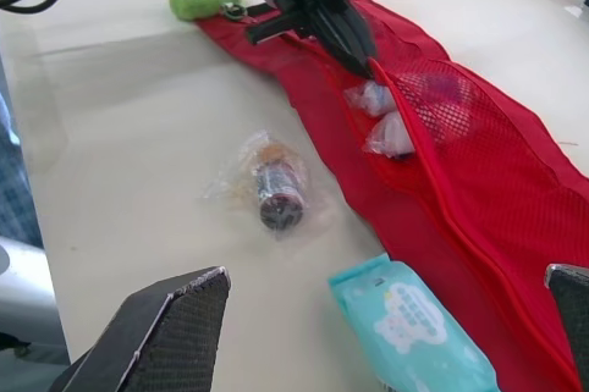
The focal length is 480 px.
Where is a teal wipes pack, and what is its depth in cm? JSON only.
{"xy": [429, 365], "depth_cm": 22.6}
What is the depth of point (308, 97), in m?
0.380
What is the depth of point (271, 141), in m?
0.349
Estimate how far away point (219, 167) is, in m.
0.333
